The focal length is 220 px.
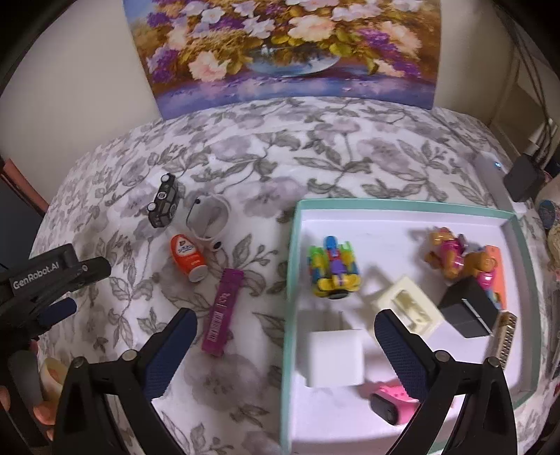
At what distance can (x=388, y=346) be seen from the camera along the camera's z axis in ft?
0.286

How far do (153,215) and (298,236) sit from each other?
0.168 m

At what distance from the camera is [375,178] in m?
0.228

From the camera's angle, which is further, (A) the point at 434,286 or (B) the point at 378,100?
(B) the point at 378,100

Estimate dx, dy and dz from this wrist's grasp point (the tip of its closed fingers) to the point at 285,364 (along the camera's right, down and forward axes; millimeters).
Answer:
(0, 46, 5)

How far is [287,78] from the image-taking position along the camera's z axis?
0.306m

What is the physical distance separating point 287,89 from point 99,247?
16.81 inches

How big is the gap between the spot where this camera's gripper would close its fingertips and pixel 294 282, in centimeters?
3.9

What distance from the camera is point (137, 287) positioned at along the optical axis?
207 mm

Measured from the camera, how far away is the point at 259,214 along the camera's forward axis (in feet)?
0.741

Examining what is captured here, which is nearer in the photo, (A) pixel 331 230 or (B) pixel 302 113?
(A) pixel 331 230

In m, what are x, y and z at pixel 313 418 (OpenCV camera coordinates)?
(0.024, 0.140, 0.133)

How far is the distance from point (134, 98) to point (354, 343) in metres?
0.672

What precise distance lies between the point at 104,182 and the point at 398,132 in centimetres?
55.5

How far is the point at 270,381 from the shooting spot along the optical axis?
15.4 cm

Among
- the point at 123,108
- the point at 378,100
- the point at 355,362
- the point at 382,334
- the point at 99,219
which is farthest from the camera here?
the point at 123,108

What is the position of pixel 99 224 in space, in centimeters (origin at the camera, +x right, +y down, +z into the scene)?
(-30.7, -3.7, 26.0)

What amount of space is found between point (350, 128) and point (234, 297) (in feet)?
0.892

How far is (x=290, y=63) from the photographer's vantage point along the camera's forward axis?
280mm

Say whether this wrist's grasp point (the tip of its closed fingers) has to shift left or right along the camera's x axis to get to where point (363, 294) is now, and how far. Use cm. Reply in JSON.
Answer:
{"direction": "right", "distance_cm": 6.8}

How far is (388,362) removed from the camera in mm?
145

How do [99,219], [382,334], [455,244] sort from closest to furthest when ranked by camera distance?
[382,334] → [455,244] → [99,219]

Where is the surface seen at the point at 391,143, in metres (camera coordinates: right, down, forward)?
(0.153, -0.147, 0.253)

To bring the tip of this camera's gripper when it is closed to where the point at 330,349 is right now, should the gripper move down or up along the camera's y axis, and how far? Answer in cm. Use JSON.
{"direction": "down", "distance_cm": 3.5}

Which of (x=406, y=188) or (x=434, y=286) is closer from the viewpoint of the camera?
(x=434, y=286)

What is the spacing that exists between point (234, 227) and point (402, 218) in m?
0.176

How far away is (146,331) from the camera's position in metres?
0.183
